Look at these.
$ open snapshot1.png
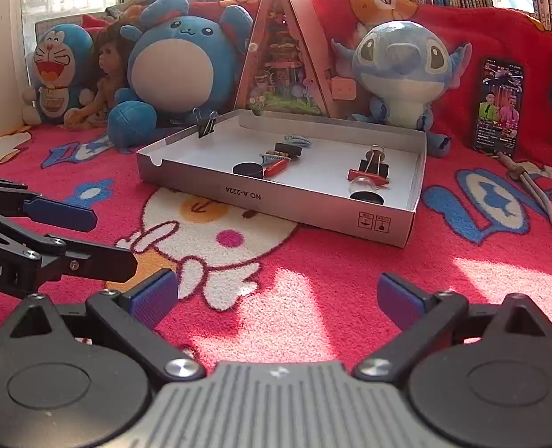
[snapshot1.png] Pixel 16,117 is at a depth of 60 centimetres.
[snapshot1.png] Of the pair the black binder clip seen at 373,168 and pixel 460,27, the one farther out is pixel 460,27.
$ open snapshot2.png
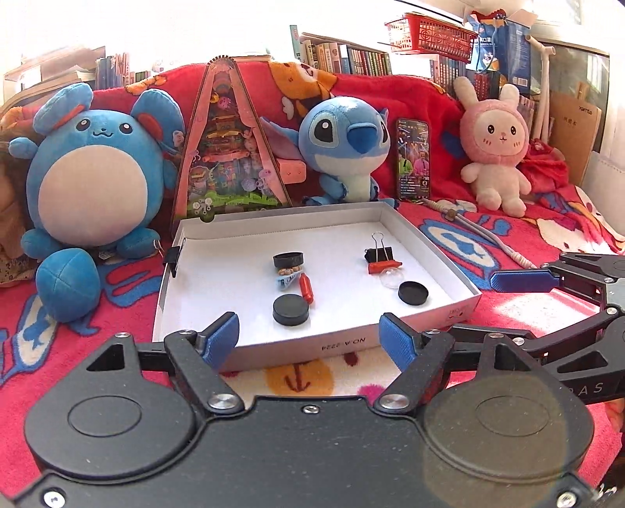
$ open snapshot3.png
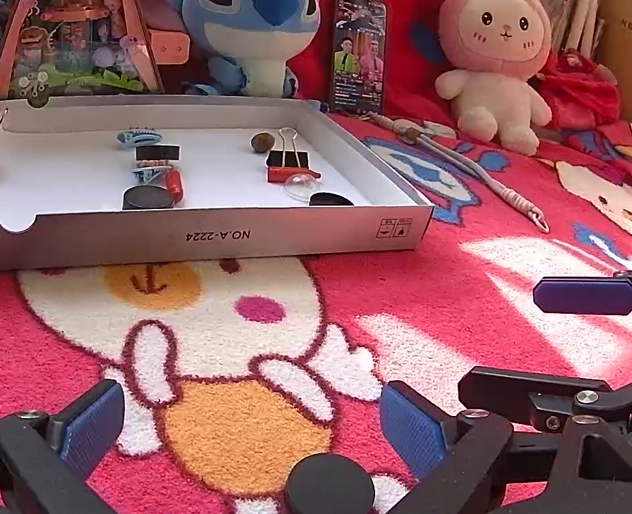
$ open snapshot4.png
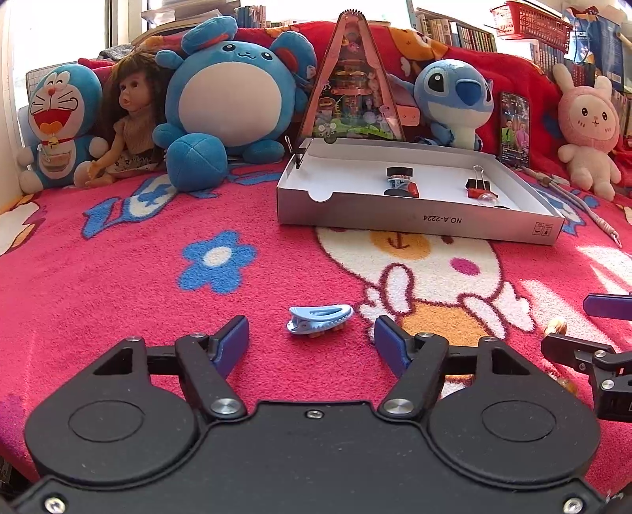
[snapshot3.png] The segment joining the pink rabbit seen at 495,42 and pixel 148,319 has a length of 60 centimetres.
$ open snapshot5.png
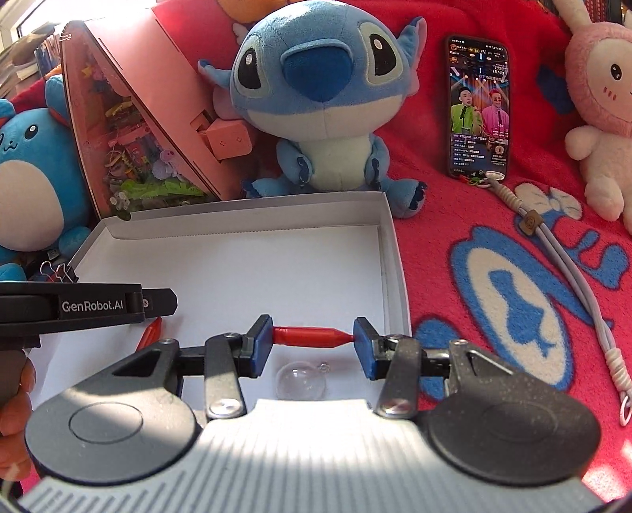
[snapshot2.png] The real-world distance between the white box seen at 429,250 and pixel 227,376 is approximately 27 centimetres.
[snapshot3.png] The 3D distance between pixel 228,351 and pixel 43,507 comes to 17 centimetres.
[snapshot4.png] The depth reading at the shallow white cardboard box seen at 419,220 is 25 centimetres.
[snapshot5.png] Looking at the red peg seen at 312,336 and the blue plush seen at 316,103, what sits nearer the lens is the red peg.
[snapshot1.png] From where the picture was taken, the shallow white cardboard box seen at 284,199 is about 29 centimetres away.
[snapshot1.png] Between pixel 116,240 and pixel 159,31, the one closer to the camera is pixel 116,240.
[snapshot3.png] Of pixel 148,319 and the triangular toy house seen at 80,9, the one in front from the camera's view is pixel 148,319.
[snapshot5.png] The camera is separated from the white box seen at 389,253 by 20 centimetres.
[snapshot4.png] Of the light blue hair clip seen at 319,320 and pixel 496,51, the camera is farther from pixel 496,51.
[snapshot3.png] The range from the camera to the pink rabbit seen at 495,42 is 61 centimetres.
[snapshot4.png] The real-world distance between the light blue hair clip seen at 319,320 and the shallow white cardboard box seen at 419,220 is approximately 14 centimetres.
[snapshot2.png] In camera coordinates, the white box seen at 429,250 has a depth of 34 centimetres.
